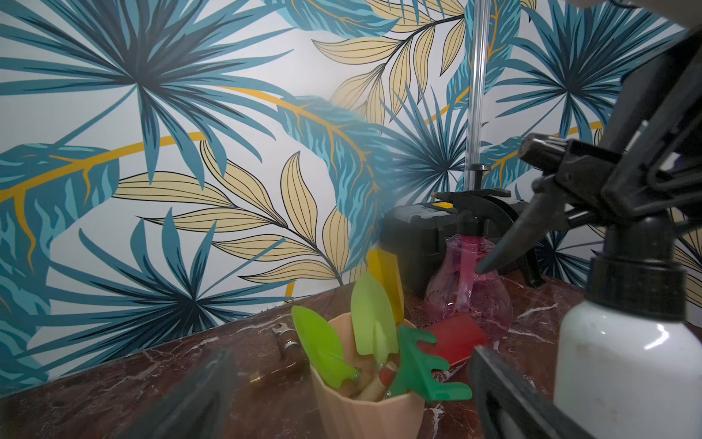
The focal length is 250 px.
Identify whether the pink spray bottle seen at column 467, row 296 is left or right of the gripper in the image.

Right

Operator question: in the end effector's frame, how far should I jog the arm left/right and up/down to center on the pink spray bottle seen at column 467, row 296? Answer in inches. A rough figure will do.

8 in right, then 9 in down

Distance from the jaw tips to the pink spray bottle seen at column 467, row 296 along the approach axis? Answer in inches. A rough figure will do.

11 in

